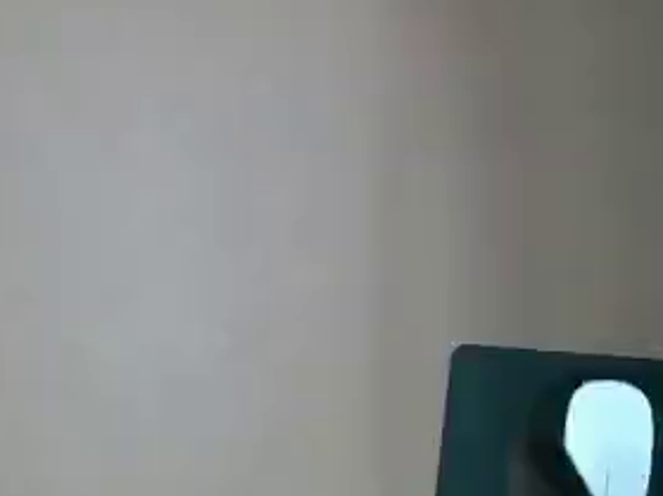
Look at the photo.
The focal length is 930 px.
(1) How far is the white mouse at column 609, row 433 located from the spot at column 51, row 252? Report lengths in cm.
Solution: around 39.0 cm
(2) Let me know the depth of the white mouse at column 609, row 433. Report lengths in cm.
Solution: around 63.3 cm
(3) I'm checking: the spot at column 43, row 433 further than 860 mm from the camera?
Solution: no
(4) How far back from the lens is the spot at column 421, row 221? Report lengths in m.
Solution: around 0.611 m
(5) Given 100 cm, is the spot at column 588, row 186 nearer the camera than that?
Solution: yes
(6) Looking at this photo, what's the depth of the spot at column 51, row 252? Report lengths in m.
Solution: around 0.614 m
